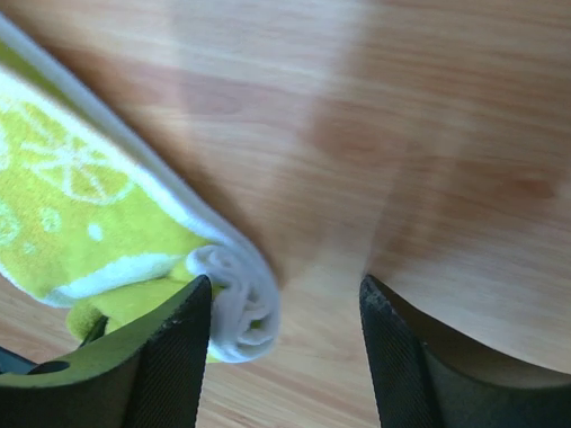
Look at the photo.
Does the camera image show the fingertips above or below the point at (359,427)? Above
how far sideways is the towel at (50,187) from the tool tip Left: 8.9 cm
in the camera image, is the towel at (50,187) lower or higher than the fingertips Higher
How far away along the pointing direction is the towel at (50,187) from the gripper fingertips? About 3.4 cm
